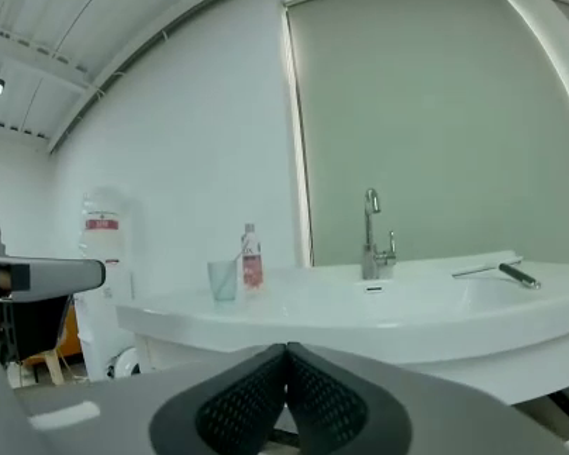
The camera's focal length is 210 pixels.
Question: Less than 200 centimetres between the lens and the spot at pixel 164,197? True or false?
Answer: True.

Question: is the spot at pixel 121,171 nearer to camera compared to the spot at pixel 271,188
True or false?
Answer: False.

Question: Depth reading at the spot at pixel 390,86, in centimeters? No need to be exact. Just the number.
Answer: 83

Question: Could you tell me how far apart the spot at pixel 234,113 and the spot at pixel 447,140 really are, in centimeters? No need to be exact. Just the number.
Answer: 96

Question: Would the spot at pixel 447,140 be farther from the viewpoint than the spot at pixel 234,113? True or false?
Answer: False.

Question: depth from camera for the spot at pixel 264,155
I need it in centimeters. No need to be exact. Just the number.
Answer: 86

